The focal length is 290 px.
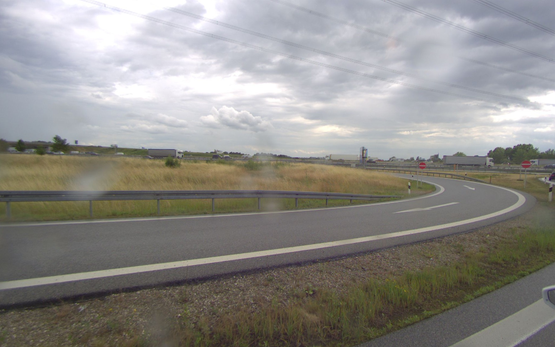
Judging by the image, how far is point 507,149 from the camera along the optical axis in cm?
2950

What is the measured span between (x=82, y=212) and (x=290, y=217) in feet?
22.3

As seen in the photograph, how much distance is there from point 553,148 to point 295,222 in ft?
106

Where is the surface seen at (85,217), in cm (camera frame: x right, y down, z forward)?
(-579, 129, 867)

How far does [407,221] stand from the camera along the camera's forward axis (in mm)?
8067

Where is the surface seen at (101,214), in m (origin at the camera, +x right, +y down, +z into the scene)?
(-5.73, 1.28, 9.35)

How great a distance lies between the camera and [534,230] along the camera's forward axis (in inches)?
290

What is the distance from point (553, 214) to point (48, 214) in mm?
16621

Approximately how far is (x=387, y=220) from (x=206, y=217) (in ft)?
18.4

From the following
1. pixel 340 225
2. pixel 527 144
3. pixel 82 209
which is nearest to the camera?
pixel 340 225

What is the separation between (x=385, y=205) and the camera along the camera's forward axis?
13.1 m

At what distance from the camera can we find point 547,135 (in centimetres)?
2727

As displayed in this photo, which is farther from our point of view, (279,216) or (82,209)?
(82,209)

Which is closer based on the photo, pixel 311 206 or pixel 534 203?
pixel 311 206

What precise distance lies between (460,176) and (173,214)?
156 feet

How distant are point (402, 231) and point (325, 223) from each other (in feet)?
6.41

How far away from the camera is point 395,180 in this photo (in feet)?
107

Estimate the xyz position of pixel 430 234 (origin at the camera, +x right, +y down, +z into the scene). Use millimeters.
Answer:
(3579, 1375, 6642)

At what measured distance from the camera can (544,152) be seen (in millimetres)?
27611

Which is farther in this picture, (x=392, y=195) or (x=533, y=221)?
(x=392, y=195)

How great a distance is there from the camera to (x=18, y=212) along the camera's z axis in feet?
28.6

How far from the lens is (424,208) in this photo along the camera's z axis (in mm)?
11686

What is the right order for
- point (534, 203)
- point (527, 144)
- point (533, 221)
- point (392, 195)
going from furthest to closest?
1. point (527, 144)
2. point (392, 195)
3. point (534, 203)
4. point (533, 221)
